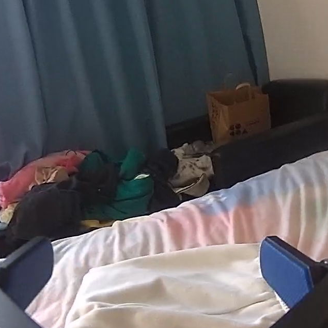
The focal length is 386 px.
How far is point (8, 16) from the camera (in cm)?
156.2
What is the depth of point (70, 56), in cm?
168.8
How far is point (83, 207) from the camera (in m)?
1.287
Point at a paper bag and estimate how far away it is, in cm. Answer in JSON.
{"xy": [237, 112], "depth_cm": 166.4}
